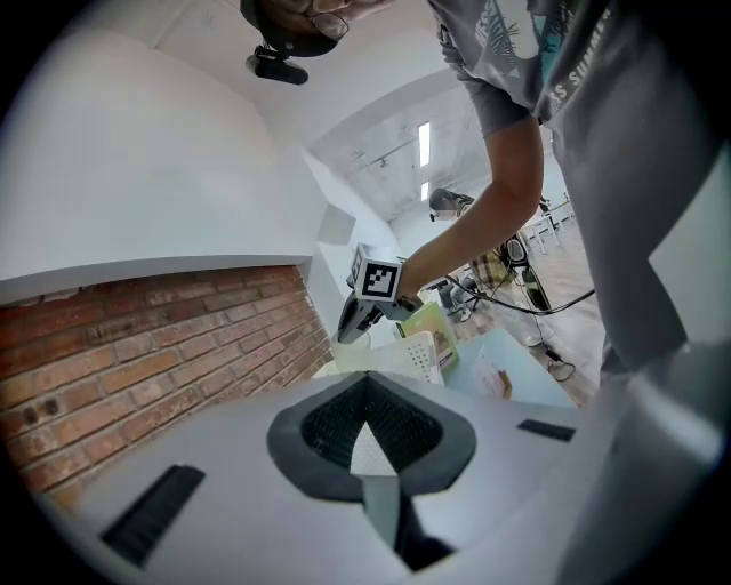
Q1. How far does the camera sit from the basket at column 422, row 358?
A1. 411 mm

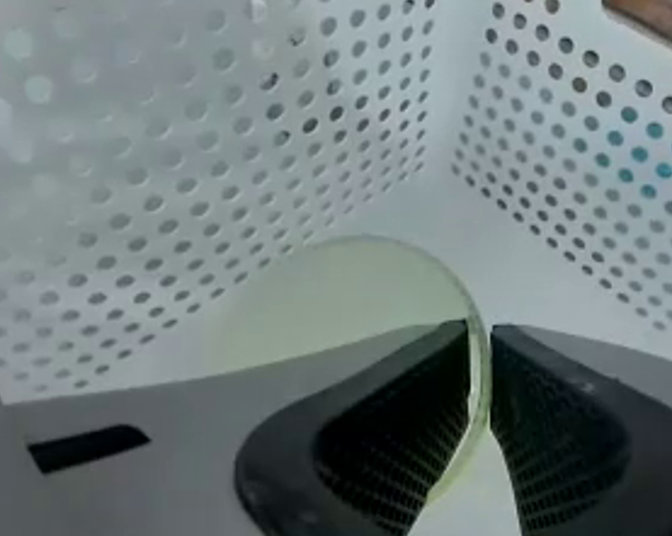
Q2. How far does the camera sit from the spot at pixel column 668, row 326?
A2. 162 mm

